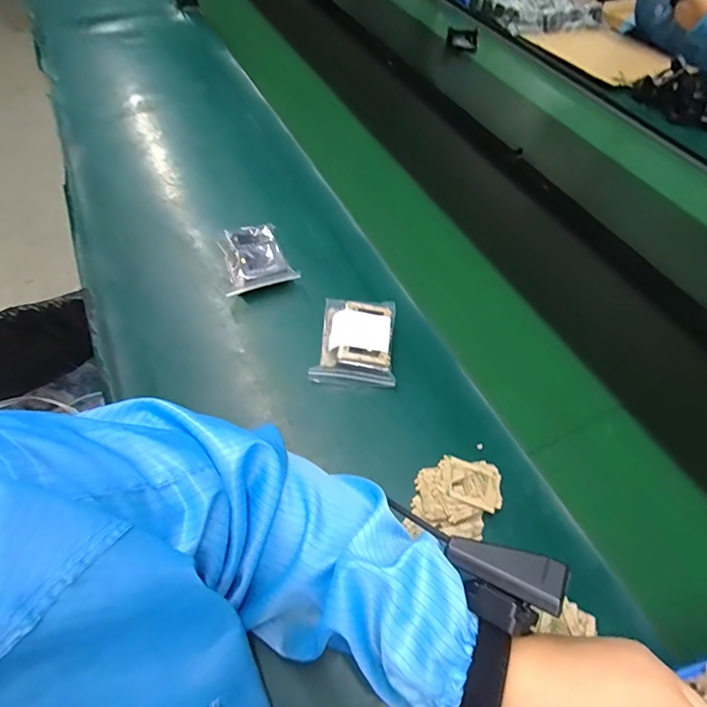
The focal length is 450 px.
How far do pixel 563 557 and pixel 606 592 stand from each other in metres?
0.038

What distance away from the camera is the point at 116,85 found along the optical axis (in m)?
0.867

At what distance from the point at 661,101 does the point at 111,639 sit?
1131 mm

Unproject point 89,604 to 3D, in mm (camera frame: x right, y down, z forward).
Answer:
(-106, 101, 188)

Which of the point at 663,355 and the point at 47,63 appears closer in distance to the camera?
the point at 663,355

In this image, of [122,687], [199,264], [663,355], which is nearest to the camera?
[122,687]

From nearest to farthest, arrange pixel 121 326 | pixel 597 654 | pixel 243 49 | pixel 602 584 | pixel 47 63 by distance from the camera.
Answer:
1. pixel 597 654
2. pixel 602 584
3. pixel 121 326
4. pixel 47 63
5. pixel 243 49

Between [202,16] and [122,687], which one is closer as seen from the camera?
[122,687]

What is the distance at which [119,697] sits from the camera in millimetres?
199

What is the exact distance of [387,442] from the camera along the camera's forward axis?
0.464 metres

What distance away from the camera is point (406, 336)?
1.667 feet

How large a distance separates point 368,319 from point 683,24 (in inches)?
42.02

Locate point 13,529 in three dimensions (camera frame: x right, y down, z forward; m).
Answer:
(-0.128, 0.066, 0.176)

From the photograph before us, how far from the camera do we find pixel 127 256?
0.572 metres

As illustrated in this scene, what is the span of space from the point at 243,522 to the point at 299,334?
0.867 ft

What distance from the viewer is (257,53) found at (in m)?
1.118

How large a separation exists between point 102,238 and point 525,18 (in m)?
1.037

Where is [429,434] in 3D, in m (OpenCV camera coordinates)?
(0.079, 0.083, 0.464)

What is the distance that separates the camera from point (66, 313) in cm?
75.6

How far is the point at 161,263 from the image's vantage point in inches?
22.59

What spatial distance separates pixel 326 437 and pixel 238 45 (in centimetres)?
107.0

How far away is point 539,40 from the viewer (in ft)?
3.405

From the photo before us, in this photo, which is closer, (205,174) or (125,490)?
(125,490)
